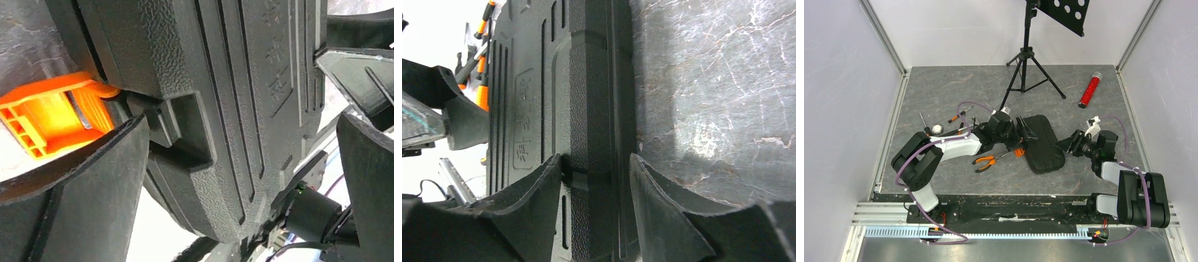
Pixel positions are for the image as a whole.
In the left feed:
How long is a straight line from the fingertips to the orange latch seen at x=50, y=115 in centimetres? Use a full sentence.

The orange latch seen at x=50, y=115 is located 8.5 centimetres from the end effector's fingertips.

